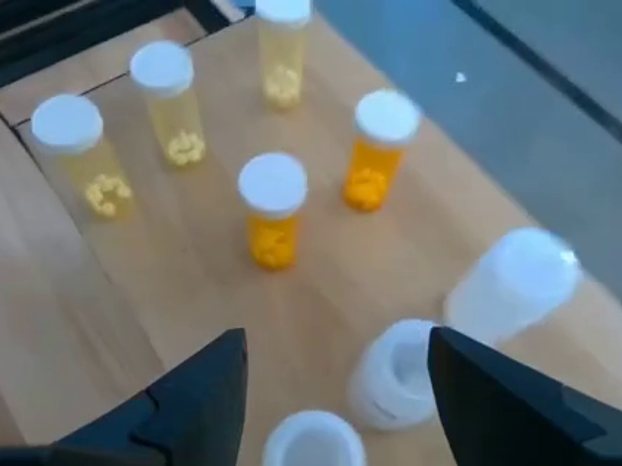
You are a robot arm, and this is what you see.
[request] After turning the image a quarter turn clockwise, would the white bottle at (521, 280) sit below or above the orange-yellow medicine bottle at (387, 110)?
[reply] below
[request] Which way should the gripper move sideways to bump into the white bottle at (521, 280), left or right, from the camera's view?
[reply] right
